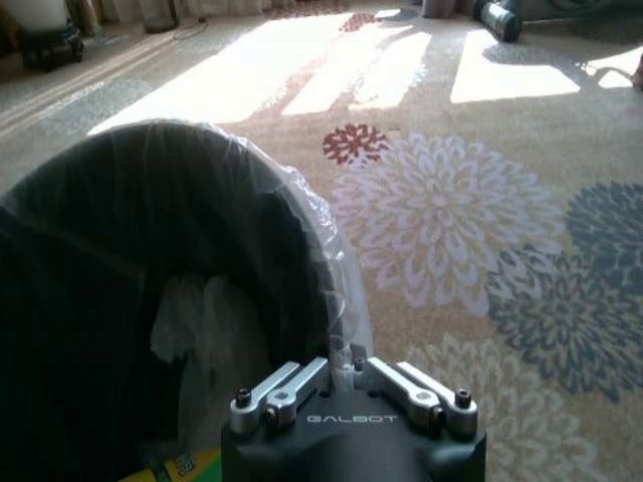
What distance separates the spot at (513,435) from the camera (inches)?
19.3
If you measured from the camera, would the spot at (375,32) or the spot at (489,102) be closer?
spot at (489,102)
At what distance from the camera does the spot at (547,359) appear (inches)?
22.0
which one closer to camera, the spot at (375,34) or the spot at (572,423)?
spot at (572,423)
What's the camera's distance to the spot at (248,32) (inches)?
73.7
